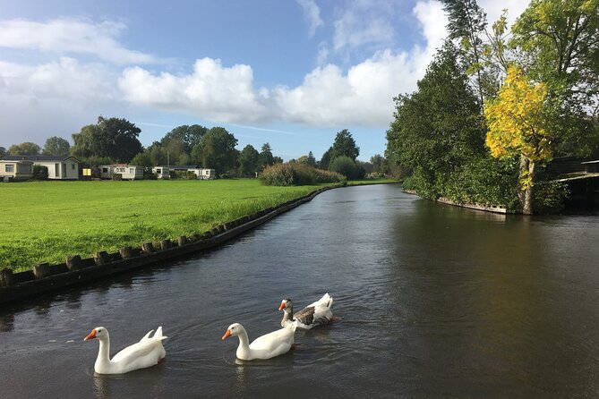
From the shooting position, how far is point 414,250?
528 inches

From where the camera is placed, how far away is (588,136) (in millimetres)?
23328

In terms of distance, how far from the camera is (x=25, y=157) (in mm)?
73375

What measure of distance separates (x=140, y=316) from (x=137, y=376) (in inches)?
84.1

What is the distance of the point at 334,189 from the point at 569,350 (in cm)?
5807

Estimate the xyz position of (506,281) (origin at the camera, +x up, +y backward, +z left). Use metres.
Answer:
(-1.79, -9.52, -4.53)

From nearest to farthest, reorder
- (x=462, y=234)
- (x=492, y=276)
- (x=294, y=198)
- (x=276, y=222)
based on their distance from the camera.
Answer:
1. (x=492, y=276)
2. (x=462, y=234)
3. (x=276, y=222)
4. (x=294, y=198)

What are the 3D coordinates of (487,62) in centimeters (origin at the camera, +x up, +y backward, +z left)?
(824, -2605, -1127)

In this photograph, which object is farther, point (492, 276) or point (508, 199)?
point (508, 199)

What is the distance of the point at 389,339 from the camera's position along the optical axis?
20.6 feet

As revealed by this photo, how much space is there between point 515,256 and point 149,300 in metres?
9.92

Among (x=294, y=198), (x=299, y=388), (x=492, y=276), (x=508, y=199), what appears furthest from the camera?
(x=294, y=198)

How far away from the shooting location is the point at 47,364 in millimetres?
5527

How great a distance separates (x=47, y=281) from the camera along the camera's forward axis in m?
8.36

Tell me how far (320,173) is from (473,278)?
225 feet

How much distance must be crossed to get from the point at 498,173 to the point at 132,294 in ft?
77.5

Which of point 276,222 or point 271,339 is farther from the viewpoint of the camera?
point 276,222

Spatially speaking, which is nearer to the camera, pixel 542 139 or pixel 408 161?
pixel 542 139

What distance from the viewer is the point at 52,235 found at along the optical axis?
12500 mm

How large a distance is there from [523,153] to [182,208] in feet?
59.8

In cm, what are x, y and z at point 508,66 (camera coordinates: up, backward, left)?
(762, -2489, -1195)

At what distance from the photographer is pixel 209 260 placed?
38.9ft

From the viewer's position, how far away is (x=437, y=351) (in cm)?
588
